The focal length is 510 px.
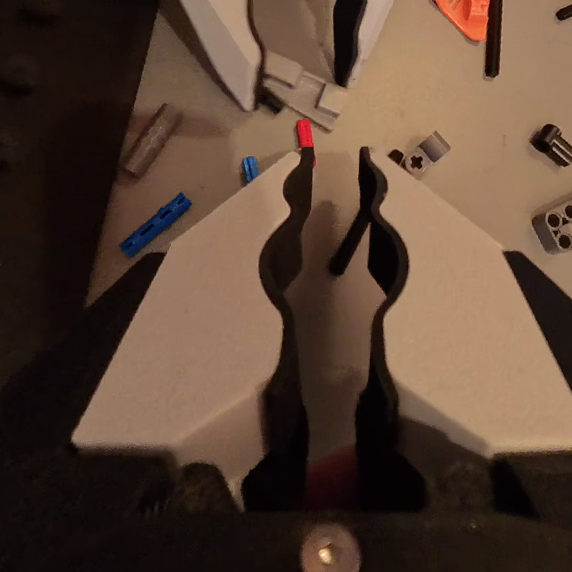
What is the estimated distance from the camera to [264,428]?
0.076m

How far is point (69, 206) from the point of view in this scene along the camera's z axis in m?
0.142

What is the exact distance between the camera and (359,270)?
166 millimetres

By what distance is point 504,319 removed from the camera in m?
0.079

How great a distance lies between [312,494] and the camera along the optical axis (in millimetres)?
160

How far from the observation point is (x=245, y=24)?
0.422ft

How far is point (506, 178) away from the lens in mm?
174

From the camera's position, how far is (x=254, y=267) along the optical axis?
0.302 ft

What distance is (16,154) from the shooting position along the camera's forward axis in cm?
13.6

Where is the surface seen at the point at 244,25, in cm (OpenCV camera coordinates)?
(-1.0, -7.0, 12.9)
